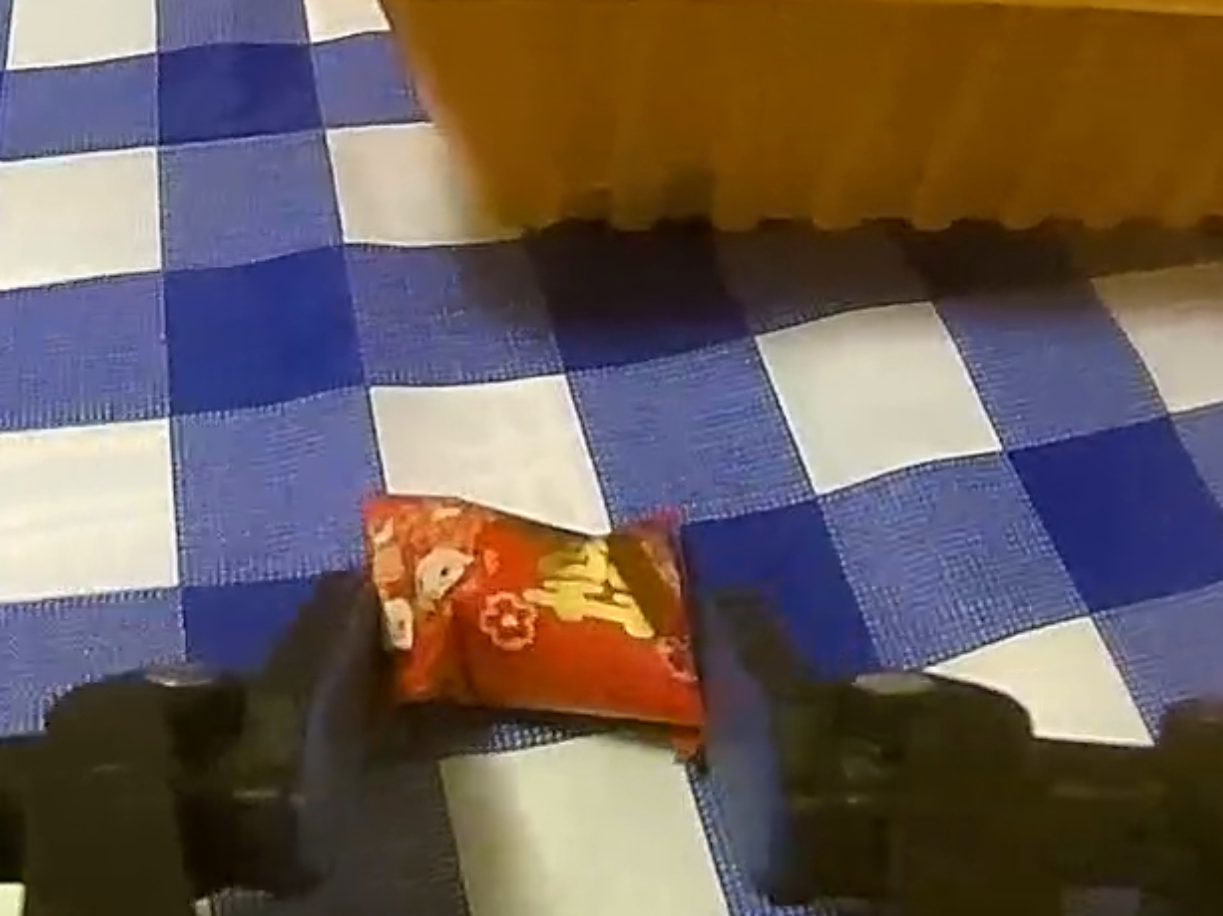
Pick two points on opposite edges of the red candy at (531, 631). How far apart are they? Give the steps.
Real size: about 2.0 cm
Endpoints: (525, 711), (541, 526)
Size in pixels = sqrt((541 - 525)^2 + (711 - 526)^2) = 186 px
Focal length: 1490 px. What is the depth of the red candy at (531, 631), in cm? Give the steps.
Depth = focal length * real size / size in pixels = 1490 * 2.0 / 186 = 16.0 cm
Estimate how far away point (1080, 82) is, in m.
0.189
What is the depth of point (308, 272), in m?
0.214
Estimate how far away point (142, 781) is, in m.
0.084
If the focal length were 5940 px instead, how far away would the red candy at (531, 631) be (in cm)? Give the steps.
Depth = focal length * real size / size in pixels = 5940 * 2.0 / 186 = 63.9 cm
